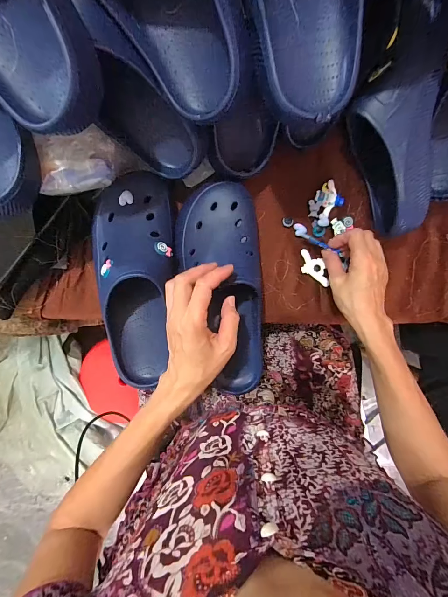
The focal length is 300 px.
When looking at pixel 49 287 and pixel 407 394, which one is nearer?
pixel 407 394

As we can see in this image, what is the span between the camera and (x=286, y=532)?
0.213 meters

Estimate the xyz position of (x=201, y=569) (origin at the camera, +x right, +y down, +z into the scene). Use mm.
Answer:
(-14, 170, 188)

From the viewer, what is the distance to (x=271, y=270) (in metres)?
0.459

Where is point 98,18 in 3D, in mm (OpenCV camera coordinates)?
(-111, -247, 265)

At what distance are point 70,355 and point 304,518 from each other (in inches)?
30.60

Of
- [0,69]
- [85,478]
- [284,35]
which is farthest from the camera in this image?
[85,478]

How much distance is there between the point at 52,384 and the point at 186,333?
2.439 ft

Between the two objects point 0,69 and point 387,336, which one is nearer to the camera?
point 0,69

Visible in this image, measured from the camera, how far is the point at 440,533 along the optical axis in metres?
0.214

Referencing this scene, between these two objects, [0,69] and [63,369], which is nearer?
[0,69]

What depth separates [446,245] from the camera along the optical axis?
0.471 meters

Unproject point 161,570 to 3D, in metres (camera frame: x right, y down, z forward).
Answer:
(-0.039, 0.169, 0.187)

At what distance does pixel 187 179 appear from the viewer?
1.498ft

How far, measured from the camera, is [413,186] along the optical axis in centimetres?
37.8

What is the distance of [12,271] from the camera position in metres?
0.399

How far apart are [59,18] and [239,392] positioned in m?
0.424

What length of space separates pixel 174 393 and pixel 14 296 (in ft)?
0.885

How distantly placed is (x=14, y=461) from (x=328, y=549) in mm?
1093

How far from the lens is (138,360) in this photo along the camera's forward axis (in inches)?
16.79

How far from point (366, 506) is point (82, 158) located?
16.47 inches

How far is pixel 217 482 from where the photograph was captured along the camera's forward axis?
24.0cm

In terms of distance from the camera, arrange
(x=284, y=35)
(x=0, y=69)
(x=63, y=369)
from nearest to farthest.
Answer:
(x=0, y=69)
(x=284, y=35)
(x=63, y=369)
